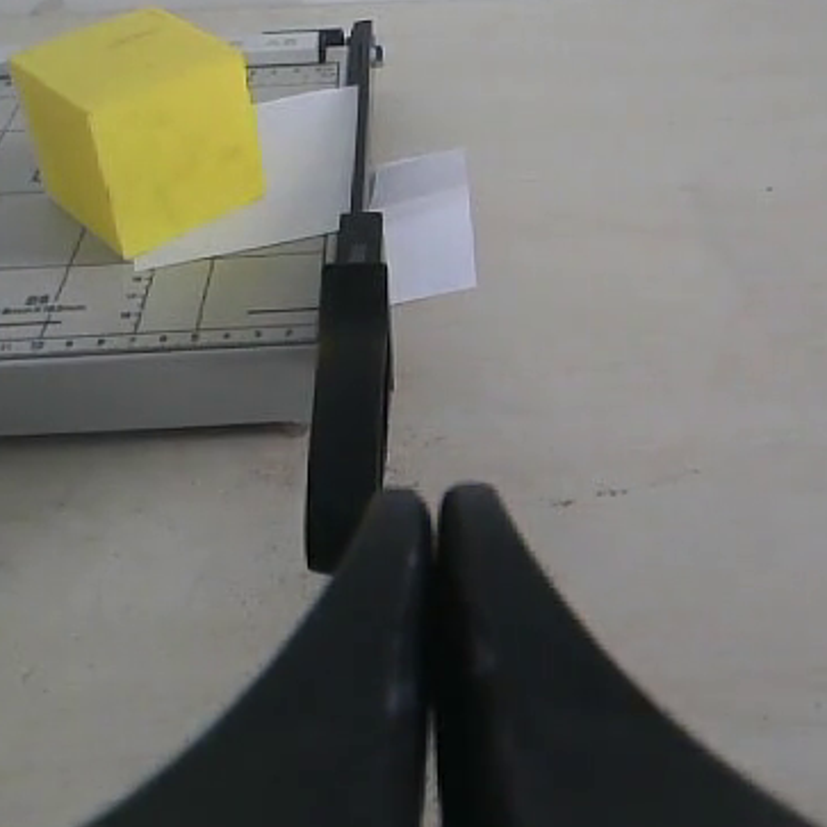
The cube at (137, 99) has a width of 8 centimetres.
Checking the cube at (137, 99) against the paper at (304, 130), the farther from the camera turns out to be the paper.
